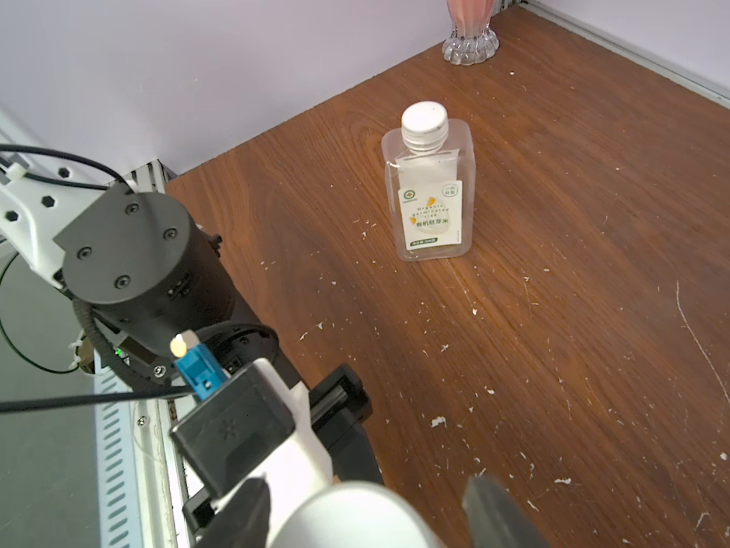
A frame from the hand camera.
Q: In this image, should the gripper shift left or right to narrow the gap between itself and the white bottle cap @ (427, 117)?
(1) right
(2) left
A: 1
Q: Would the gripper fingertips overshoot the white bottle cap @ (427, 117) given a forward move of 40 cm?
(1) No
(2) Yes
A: 2
